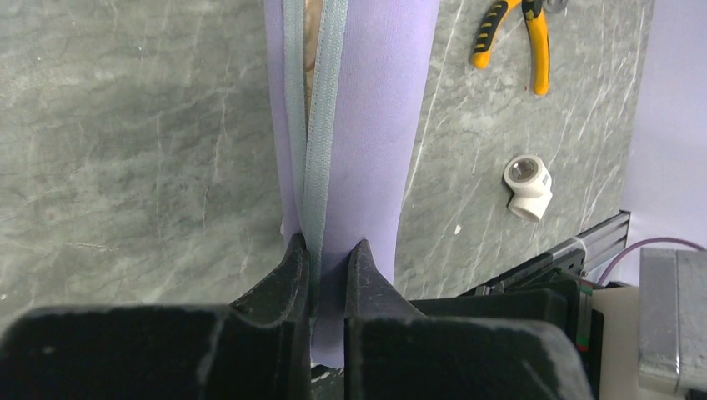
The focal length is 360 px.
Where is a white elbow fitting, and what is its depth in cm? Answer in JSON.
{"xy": [526, 175], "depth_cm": 35.4}
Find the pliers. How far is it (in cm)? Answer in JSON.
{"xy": [534, 27], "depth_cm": 33.4}
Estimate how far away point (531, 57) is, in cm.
35.7
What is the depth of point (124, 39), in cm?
16.4
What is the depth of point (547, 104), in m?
0.39
